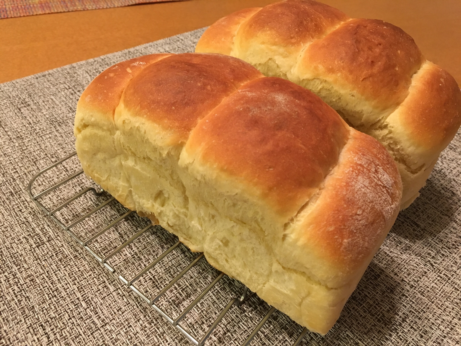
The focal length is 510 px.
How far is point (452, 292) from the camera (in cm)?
32.5
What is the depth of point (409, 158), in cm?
32.8
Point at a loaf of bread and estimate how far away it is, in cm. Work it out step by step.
Pixel: (242, 173)
Edges: (92, 83), (373, 252)
Apparent size = √((373 - 92)² + (252 - 83)²) = 328 px
Physical size ≈ 18.5 cm
Distance = focal length × physical size / apparent size = 510 × 18.5 / 328 = 28.8 cm
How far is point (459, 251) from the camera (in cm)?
35.0
